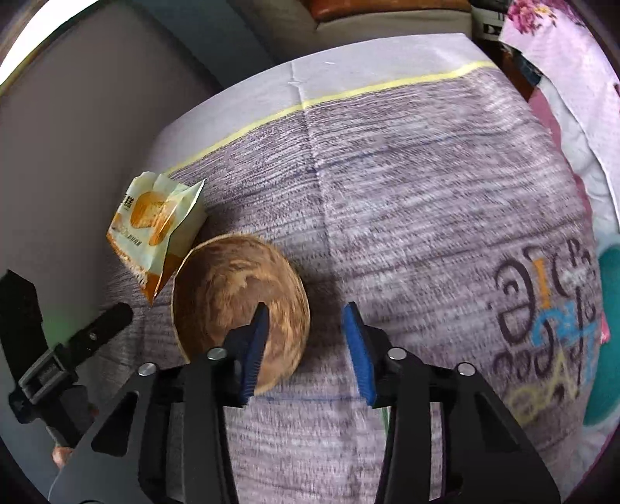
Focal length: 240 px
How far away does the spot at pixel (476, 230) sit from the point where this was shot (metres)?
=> 0.125 metres
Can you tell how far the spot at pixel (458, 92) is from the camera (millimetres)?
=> 152 millimetres
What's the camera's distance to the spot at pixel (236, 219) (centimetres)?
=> 20.0 centimetres
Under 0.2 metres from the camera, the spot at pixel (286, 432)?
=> yes
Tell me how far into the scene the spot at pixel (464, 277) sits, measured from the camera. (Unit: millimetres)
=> 121 millimetres
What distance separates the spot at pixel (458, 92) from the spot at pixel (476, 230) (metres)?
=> 0.142 metres
